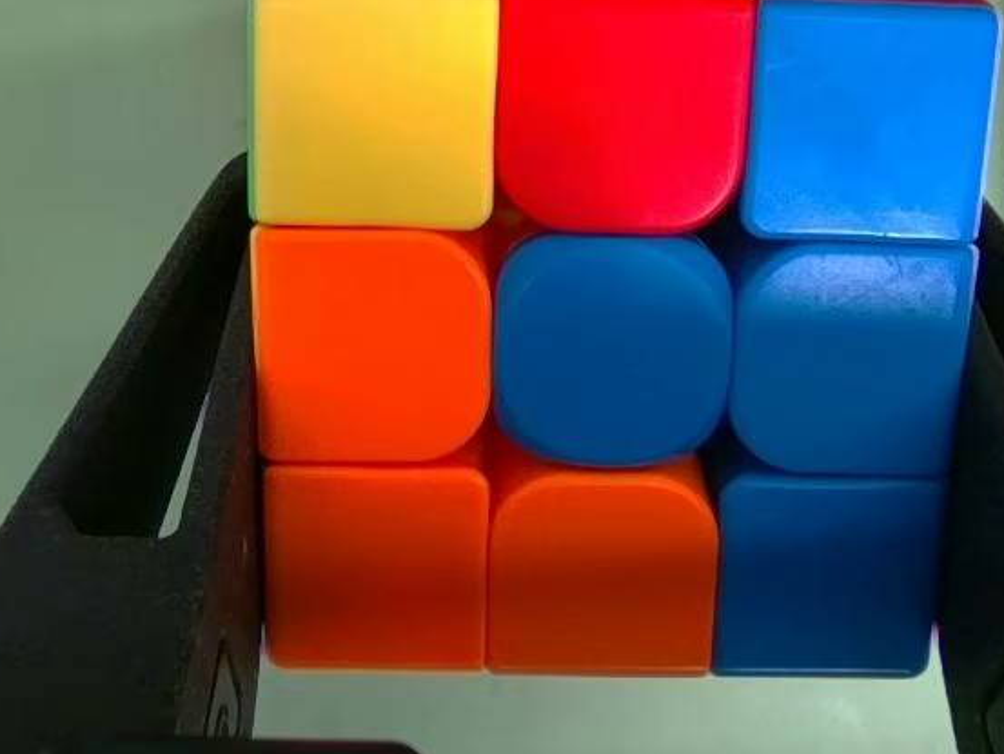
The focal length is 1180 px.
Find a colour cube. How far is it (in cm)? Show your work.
Position in the image: (618, 326)
Edge pixels: (255, 319), (968, 336)
Size in the image = √((968 - 255)² + (336 - 319)²) = 713 px
Real size ≈ 5.8 cm
Distance from the camera = focal length · real size / size in the image = 1180 · 5.8 / 713 = 9.6 cm
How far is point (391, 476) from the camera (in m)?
0.099
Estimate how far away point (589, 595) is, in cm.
10.2
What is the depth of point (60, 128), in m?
0.156
